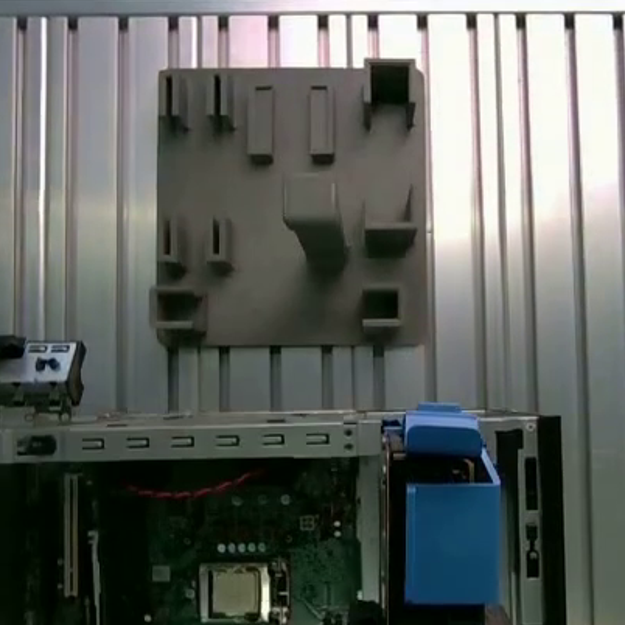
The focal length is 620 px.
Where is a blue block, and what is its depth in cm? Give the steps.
Position in the image: (453, 518)
Edges: (453, 484), (453, 604)
Size in the image = 604 − 484 = 120 px
Real size ≈ 2.5 cm
Distance from the camera = focal length × real size / size in the image = 620 × 2.5 / 120 = 12.9 cm
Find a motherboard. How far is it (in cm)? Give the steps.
Position in the image: (170, 569)
Edges: (27, 601), (358, 592)
Size in the image = √((358 − 27)² + (601 − 592)²) = 331 px
Real size ≈ 24.2 cm
Distance from the camera = focal length × real size / size in the image = 620 × 24.2 / 331 = 45.3 cm
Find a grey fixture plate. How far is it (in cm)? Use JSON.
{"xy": [322, 215], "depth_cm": 33.4}
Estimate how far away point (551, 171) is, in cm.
48.8
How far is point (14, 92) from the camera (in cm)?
47.7
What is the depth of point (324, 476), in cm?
45.4
